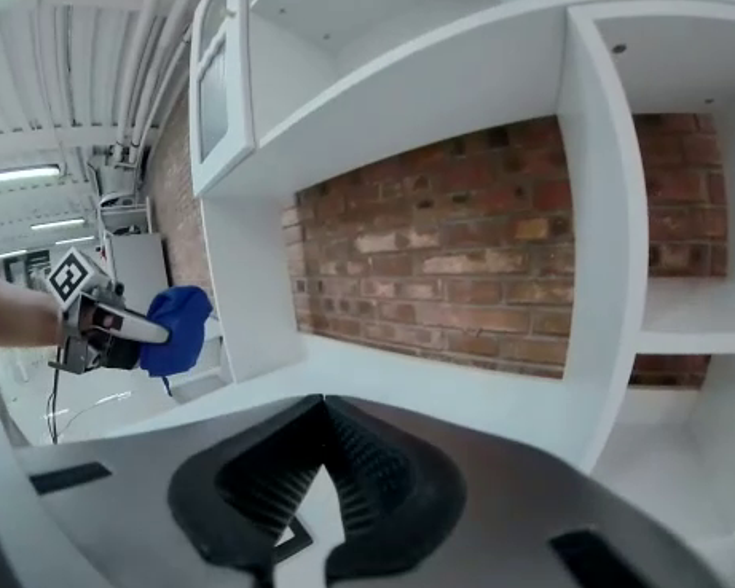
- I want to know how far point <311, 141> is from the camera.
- 32.0 cm
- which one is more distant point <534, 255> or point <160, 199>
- point <160, 199>
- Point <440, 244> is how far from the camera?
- 51.0 cm
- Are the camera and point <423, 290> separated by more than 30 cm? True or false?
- true
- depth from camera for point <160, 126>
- 158.5 cm
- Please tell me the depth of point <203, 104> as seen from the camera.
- 37.9 cm
